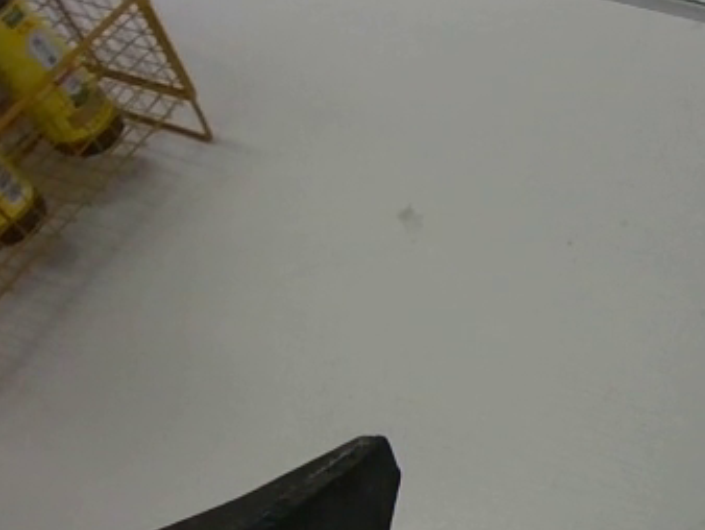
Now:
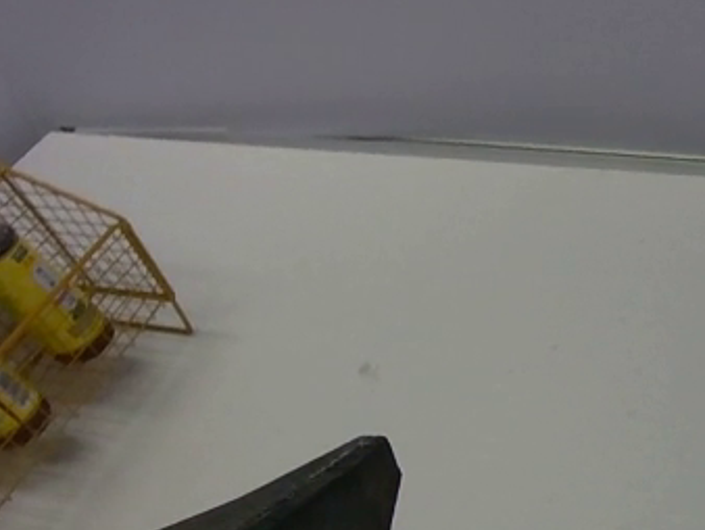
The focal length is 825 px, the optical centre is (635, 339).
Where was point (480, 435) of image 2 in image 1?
[533, 312]
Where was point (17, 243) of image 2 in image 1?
[12, 1]
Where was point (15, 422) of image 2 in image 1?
[3, 219]
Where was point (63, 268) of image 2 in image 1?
[67, 41]
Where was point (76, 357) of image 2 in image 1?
[77, 152]
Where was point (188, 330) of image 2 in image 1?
[208, 137]
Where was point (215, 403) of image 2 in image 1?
[234, 228]
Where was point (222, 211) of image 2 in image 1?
[253, 0]
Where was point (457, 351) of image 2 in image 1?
[514, 210]
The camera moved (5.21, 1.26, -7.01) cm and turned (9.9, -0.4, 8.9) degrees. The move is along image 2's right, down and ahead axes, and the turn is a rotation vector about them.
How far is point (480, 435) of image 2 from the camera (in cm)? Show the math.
Match in image 1: (533, 312)
Lens distortion: small
Without the rotation = (533, 312) rotated by (-9.9, 0.4, -8.9) degrees = (546, 471)
Disparity in x = 546 - 480 = 66 px
Pixels from centre = 546 - 635 = -89 px
Depth = (focal length * move right - pixels from centre * move ahead) / disparity = (825 * 5.21 - (-89) * (-7.01)) / 66 = (4298.25 - 623.89) / 66 = 3674.36 / 66 = 55.7 cm
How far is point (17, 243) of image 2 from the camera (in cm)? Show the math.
Match in image 1: (12, 1)
Lens distortion: too large to triangulate
Depth ≈ 51.6 cm
